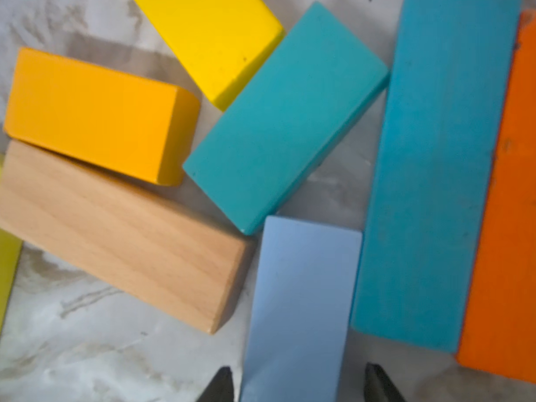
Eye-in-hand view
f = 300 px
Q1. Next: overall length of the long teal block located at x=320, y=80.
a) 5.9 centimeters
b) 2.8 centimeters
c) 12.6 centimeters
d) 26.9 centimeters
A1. a

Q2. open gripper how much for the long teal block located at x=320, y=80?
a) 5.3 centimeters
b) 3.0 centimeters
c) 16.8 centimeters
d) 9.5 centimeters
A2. b

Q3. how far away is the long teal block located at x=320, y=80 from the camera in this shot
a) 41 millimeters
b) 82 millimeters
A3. b

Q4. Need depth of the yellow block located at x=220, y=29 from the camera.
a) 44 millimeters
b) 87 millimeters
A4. b

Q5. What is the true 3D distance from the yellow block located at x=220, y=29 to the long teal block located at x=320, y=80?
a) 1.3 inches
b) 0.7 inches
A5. a

